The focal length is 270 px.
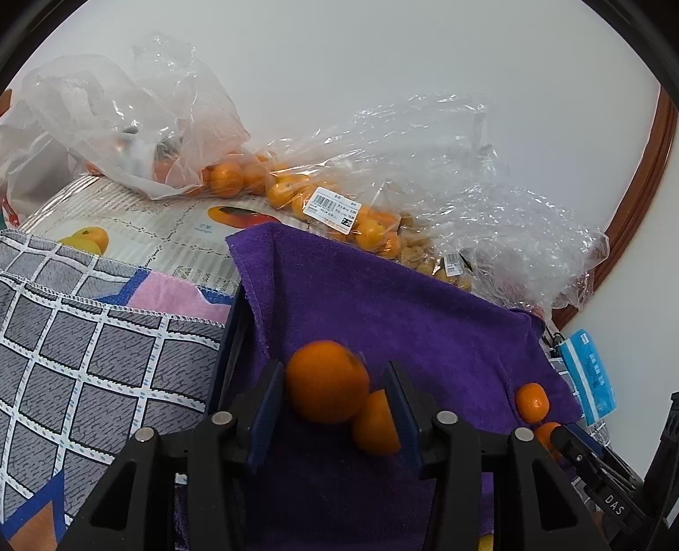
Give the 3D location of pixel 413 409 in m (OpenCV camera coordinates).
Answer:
(0.024, 0.042, 0.076)

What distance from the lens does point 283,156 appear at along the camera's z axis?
0.974ft

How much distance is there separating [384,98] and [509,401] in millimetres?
385

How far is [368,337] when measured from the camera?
195mm

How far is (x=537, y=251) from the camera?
280 mm

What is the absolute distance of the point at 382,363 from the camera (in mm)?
181

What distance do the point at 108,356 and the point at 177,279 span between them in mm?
76

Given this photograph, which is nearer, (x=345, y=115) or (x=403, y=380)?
(x=403, y=380)

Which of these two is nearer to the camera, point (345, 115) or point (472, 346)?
point (472, 346)

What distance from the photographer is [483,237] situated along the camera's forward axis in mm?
299

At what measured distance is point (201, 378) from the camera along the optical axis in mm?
120

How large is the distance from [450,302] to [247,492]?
23.5 centimetres

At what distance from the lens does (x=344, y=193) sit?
294 millimetres

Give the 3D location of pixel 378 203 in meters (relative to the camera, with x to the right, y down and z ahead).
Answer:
(0.045, -0.084, 0.303)

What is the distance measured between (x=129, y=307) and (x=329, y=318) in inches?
5.50

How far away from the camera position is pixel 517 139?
32.7cm

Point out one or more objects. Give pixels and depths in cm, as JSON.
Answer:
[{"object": "smaller orange", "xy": [376, 424], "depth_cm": 11.5}]
